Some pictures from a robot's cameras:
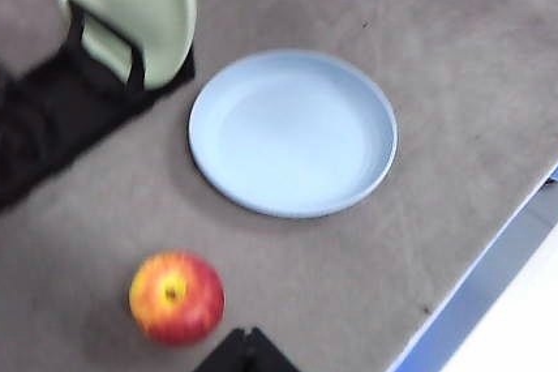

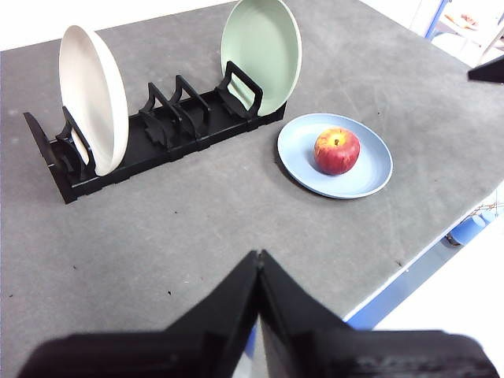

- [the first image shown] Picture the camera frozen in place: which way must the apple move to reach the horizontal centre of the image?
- right
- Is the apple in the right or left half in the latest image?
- right
